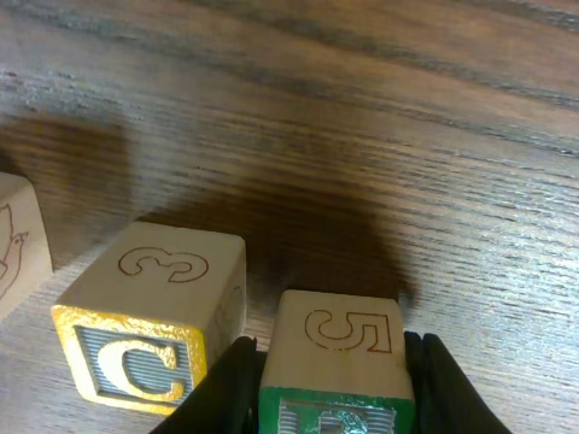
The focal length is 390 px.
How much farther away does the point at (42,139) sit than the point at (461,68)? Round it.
0.02m.
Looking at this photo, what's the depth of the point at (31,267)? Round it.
0.10m.
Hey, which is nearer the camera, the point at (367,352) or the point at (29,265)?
The point at (367,352).
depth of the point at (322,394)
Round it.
0.07m.
